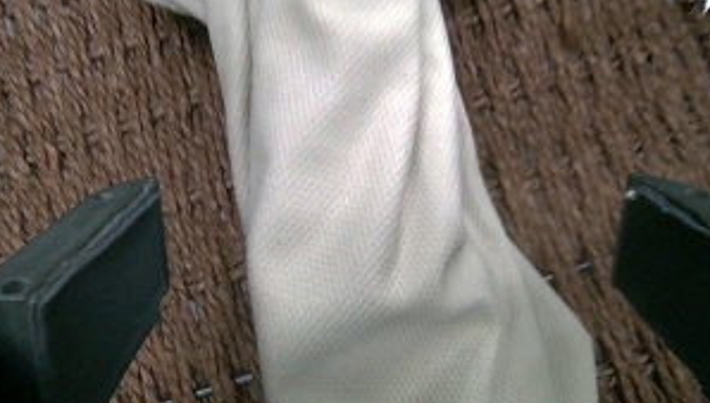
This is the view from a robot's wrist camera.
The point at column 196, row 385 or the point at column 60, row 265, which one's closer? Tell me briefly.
The point at column 60, row 265.
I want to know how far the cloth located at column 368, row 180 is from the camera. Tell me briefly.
The camera is 9.2 centimeters from the cloth located at column 368, row 180.
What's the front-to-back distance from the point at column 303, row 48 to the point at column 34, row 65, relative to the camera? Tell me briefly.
6.2 centimeters, approximately.
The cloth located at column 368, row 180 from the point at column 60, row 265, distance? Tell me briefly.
I get 5.0 centimeters.
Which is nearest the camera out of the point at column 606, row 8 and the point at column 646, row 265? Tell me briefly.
The point at column 646, row 265 sits closer.
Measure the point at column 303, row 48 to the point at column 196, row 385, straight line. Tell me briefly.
Straight line: 9.5 centimeters.
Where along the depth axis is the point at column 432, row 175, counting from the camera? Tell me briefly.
About 9.5 centimeters.
